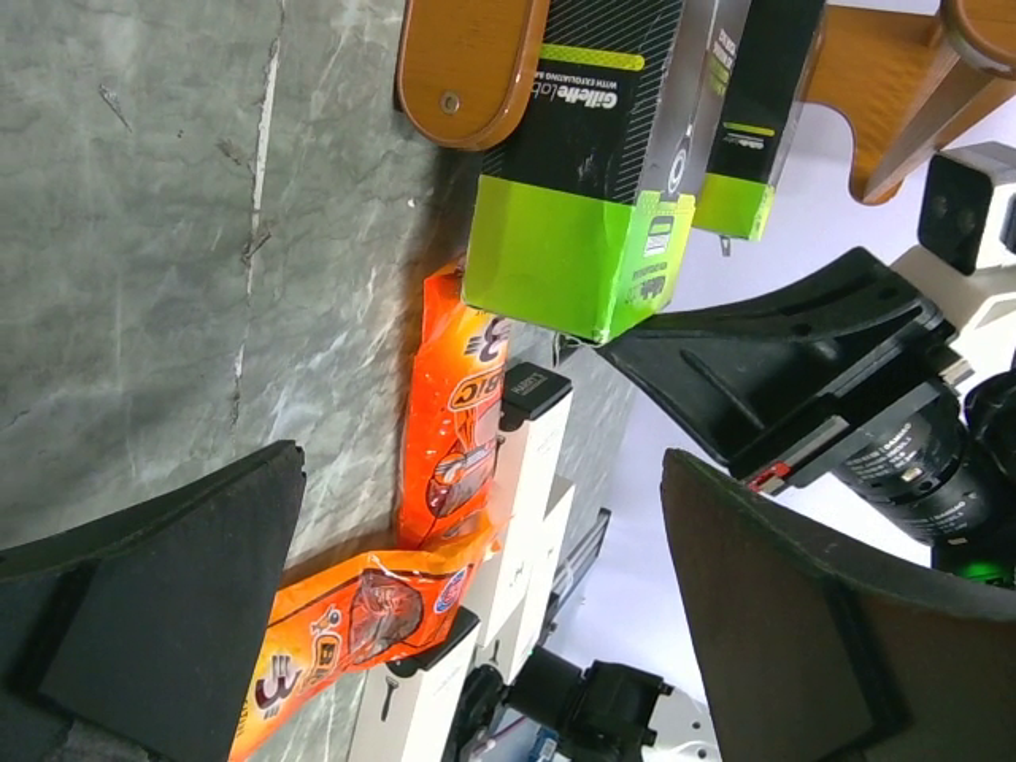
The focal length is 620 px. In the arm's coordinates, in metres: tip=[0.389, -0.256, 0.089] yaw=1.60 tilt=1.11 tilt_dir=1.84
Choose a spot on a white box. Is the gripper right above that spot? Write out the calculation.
White box: at (410, 694)
Where the gripper would land: (248, 368)
Error right in the picture ≈ 0.018 m
Error up in the picture ≈ -0.210 m
Picture right, in the arm's axes = (cos(yaw), sin(yaw)) = (cos(1.60), sin(1.60)) = (-0.029, 1.000)
Picture up, in the arm's axes = (-sin(yaw), cos(yaw)) = (-1.000, -0.029)
Move = error right × picture right + error up × picture up = 0.018 × (-0.029, 1.000) + (-0.210) × (-1.000, -0.029) = (0.209, 0.024) m
Target = tip + move = (0.389, -0.256) + (0.209, 0.024) = (0.598, -0.232) m
Length of the move = √(0.209² + 0.024²) = 0.210 m
Lined up (within 0.02 m)? 0.210 ≥ 0.02, so no
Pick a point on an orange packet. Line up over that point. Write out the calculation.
Orange packet: at (453, 416)
Where the gripper would land: (248, 368)
Error right in the picture ≈ 0.073 m
Error up in the picture ≈ -0.065 m
Picture right, in the arm's axes = (cos(yaw), sin(yaw)) = (cos(1.60), sin(1.60)) = (-0.029, 1.000)
Picture up, in the arm's axes = (-sin(yaw), cos(yaw)) = (-1.000, -0.029)
Move = error right × picture right + error up × picture up = 0.073 × (-0.029, 1.000) + (-0.065) × (-1.000, -0.029) = (0.063, 0.075) m
Target = tip + move = (0.389, -0.256) + (0.063, 0.075) = (0.452, -0.181) m
Length of the move = √(0.063² + 0.075²) = 0.098 m
Lined up before the move (within 0.02 m)? 0.098 ≥ 0.02, so no
